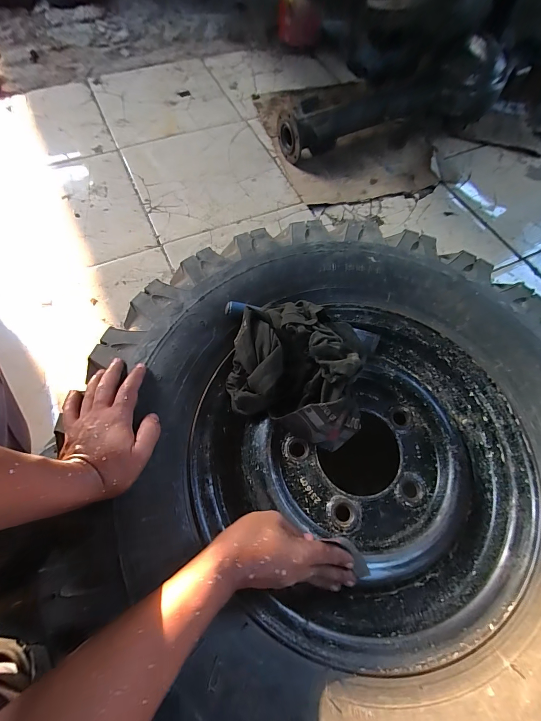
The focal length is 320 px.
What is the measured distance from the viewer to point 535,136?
1.035 m

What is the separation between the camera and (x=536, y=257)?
0.810 meters

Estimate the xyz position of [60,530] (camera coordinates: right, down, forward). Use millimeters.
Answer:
(-237, 192, 359)

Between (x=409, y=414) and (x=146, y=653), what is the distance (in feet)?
1.294

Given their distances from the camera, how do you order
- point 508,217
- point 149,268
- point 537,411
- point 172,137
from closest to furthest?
point 537,411, point 149,268, point 508,217, point 172,137

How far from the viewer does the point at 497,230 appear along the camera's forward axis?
86.1 cm

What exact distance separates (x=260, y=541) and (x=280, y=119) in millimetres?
1019

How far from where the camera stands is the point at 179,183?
868 millimetres

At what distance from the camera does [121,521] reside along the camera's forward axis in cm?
34.7

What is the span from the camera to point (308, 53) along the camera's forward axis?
122.0cm

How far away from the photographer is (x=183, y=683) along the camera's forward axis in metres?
0.288

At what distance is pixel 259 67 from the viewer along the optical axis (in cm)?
120.7

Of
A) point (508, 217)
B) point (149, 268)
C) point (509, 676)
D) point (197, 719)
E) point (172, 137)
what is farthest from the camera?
point (172, 137)

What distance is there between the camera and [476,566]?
0.399 m

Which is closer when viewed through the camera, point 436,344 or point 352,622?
point 352,622

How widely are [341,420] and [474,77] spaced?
3.858ft

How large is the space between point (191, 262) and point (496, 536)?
0.573 m

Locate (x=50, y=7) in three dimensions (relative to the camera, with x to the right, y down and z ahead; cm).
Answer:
(-97.3, -156.4, 140.8)

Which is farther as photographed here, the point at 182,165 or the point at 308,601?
the point at 182,165

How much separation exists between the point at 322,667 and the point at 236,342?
363 millimetres

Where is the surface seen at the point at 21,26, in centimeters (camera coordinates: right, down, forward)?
(-100.3, -134.5, 128.1)

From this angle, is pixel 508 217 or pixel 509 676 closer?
pixel 509 676

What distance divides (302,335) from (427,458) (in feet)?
0.809
